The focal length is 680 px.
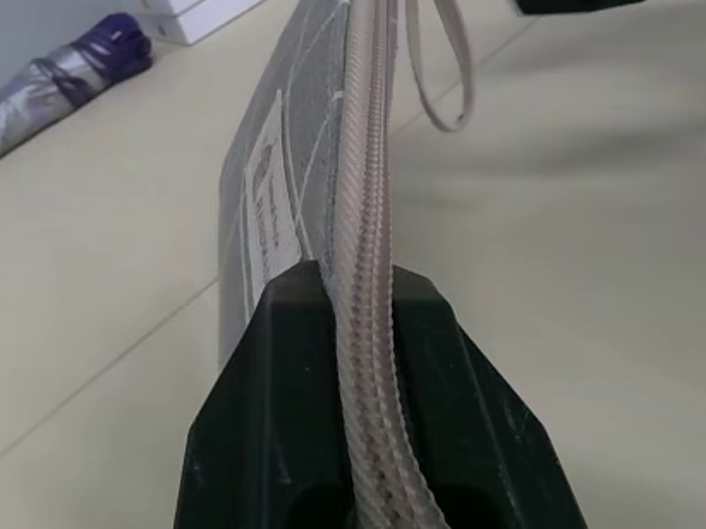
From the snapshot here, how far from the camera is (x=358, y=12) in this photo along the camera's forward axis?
0.345 ft

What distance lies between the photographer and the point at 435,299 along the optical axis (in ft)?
0.243

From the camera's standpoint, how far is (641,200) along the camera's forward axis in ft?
0.786

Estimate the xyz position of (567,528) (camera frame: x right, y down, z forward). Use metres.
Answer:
(0.018, 0.022, 0.060)

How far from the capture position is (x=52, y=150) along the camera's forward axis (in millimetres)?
486

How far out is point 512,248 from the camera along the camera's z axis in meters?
0.241

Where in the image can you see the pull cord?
(440,36)

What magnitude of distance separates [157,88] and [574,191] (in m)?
0.365

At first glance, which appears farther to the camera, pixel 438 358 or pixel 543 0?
pixel 543 0

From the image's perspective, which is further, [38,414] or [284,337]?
[38,414]

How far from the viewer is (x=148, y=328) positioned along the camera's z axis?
276 mm

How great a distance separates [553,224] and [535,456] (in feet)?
0.622

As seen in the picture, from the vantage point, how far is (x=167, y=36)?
58.4 centimetres

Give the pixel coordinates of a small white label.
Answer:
[268,179]

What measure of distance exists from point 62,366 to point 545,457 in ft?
0.828

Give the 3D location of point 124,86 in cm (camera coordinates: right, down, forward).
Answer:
(-19.2, -14.9, 54.4)

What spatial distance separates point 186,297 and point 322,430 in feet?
0.760

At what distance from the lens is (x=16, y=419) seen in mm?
255

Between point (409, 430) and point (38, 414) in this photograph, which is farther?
point (38, 414)
